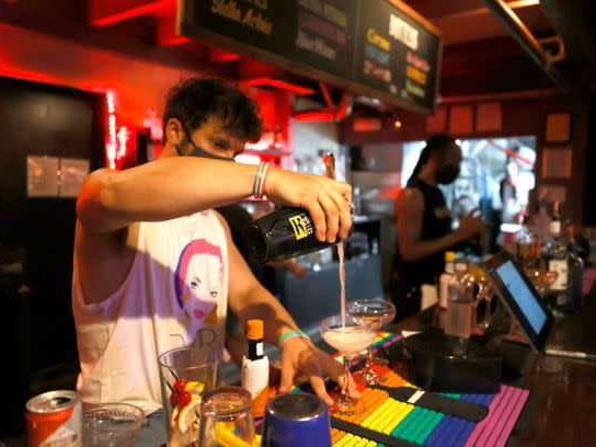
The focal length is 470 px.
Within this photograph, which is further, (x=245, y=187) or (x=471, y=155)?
(x=471, y=155)

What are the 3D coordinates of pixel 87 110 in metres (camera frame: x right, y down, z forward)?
(-1.85, -1.00, 4.08)

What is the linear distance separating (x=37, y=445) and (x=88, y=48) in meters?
4.13

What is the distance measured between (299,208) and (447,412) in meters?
0.59

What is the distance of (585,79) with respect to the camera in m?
3.62

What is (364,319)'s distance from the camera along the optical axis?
137 centimetres

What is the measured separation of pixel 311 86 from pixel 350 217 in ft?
14.5

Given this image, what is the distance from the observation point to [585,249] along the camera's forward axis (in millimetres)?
3187

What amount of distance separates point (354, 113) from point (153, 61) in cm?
322

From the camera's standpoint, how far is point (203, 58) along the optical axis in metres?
5.01

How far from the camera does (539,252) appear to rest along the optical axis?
2.25 m

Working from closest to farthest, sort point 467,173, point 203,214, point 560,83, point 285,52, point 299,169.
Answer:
point 203,214
point 285,52
point 560,83
point 299,169
point 467,173

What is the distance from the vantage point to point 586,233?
340 centimetres

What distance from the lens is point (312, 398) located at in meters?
0.74

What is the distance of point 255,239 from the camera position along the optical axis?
0.87m

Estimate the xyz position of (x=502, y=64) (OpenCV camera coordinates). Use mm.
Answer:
(2284, -1783, 5218)

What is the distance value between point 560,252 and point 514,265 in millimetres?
824

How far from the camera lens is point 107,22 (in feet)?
12.6

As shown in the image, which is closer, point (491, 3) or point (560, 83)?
point (491, 3)

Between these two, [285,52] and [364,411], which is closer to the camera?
[364,411]

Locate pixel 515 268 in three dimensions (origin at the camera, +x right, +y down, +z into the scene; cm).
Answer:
(71, 15, 152)

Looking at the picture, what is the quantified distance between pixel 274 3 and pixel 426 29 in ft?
4.65

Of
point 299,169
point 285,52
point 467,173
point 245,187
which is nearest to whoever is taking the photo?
point 245,187
